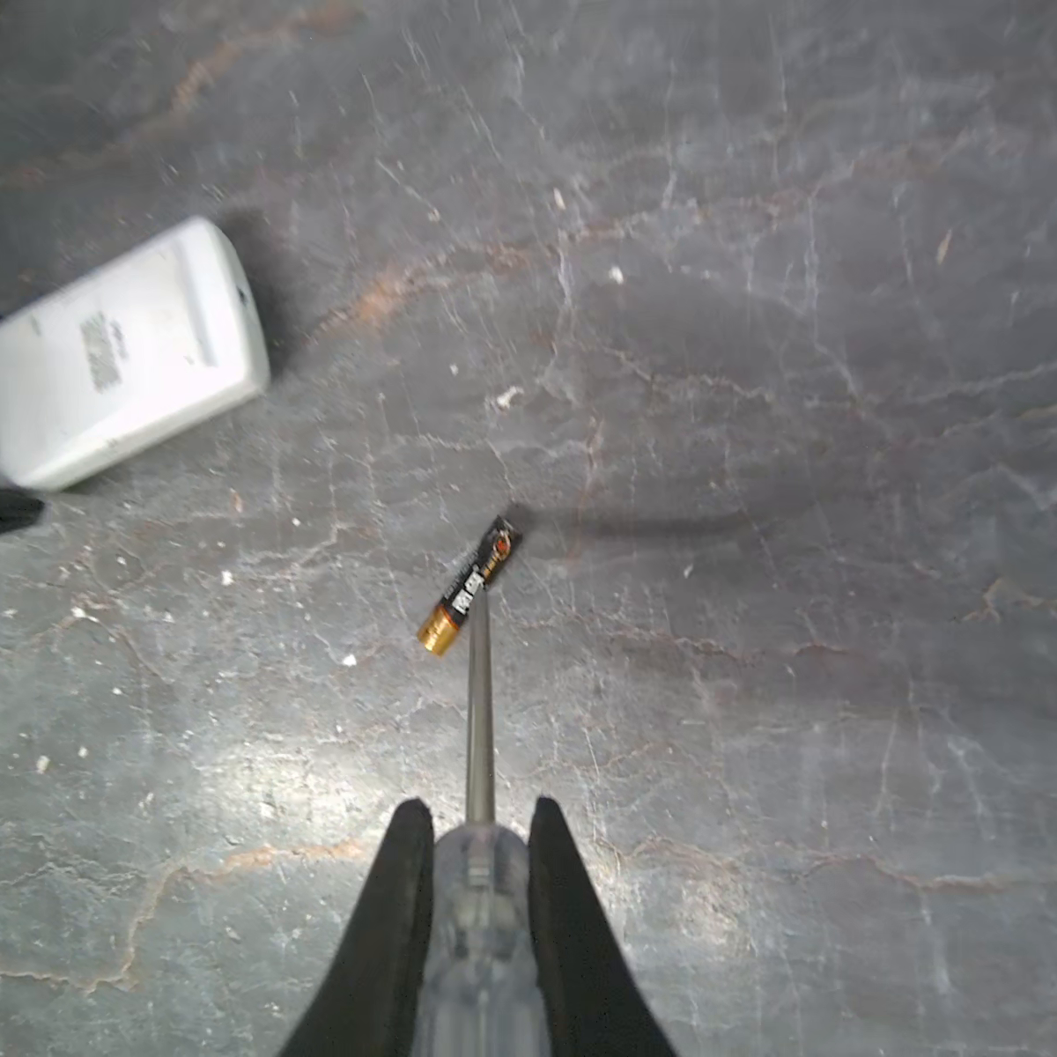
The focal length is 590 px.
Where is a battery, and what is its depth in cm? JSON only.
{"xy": [499, 541], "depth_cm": 18.0}
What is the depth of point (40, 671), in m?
0.224
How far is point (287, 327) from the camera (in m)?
0.206
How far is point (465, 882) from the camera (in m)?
0.079
